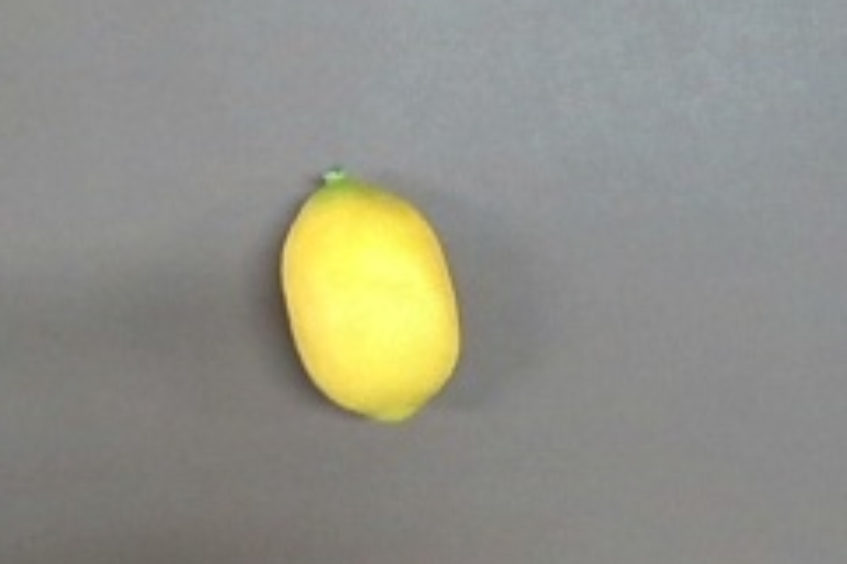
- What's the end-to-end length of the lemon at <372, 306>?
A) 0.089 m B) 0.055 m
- A
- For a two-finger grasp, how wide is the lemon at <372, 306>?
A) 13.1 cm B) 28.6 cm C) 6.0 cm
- C
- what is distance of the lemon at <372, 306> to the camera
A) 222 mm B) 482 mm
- B
